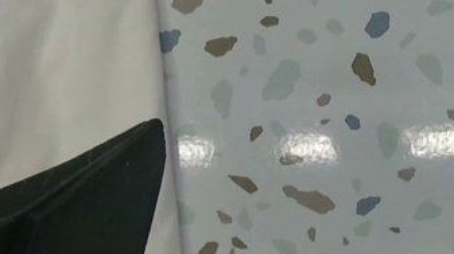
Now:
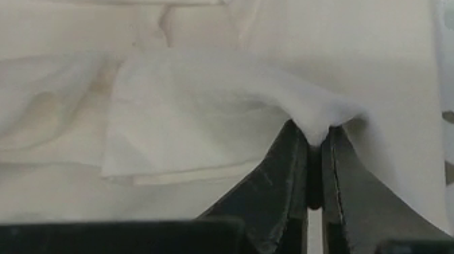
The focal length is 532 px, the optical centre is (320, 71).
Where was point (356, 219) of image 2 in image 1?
on the gripper
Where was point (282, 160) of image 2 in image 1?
on the gripper
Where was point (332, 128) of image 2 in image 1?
on the gripper
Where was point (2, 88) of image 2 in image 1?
out of view
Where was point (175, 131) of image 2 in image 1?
out of view
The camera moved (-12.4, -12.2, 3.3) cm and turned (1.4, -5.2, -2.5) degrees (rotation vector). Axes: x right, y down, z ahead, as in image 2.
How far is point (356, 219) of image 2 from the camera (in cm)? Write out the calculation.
Same point in image 1: it moves with the camera, so can't triangulate
Depth ≈ 7.9 cm
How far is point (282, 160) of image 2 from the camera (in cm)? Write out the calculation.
Same point in image 1: it moves with the camera, so can't triangulate
Depth ≈ 11.1 cm
